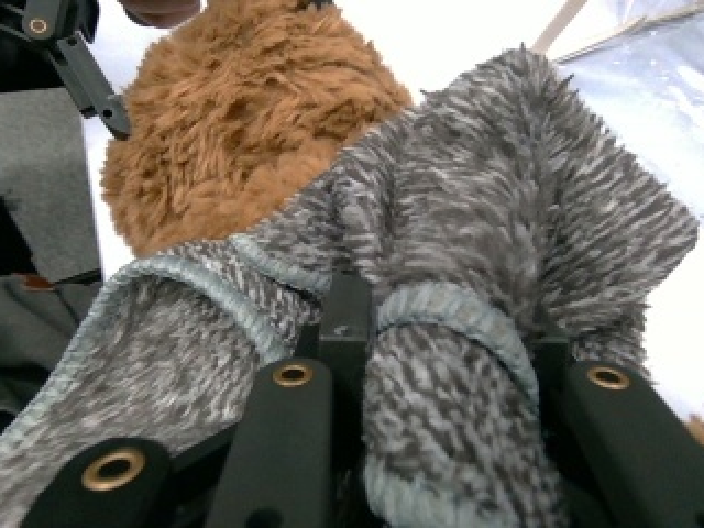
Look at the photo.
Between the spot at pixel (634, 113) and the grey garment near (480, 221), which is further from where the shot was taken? The spot at pixel (634, 113).
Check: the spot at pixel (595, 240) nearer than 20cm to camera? Yes.
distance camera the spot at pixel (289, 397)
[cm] 6.6cm.
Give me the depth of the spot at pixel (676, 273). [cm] 23.5cm.
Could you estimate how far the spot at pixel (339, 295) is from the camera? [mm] 86mm.
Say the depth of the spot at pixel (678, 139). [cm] 28.7cm.
